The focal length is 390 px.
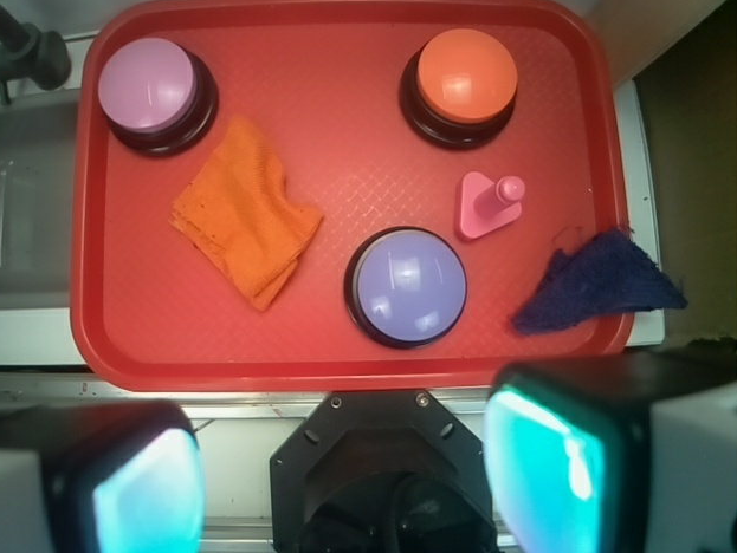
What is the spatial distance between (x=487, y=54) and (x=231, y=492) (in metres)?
0.364

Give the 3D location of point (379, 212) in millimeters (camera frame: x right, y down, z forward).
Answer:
(8, -48, 292)

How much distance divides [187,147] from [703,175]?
0.385 m

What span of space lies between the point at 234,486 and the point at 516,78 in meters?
0.357

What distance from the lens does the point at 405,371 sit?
27.6cm

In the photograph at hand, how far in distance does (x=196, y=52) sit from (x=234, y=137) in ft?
0.282

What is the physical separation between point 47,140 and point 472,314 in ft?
1.183

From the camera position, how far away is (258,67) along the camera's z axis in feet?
0.967

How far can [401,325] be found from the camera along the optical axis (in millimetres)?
256

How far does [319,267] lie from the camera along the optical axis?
28.6 cm

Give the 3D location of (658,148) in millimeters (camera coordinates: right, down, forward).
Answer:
(238, -105, 313)

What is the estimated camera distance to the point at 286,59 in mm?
297

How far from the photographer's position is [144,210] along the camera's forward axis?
280 mm

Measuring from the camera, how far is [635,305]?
0.283 m

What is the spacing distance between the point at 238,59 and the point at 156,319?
20.9 cm

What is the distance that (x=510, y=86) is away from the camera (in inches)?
10.84

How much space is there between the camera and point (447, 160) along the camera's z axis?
0.980 ft

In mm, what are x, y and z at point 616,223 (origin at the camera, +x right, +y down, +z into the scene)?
(185, -39, 290)
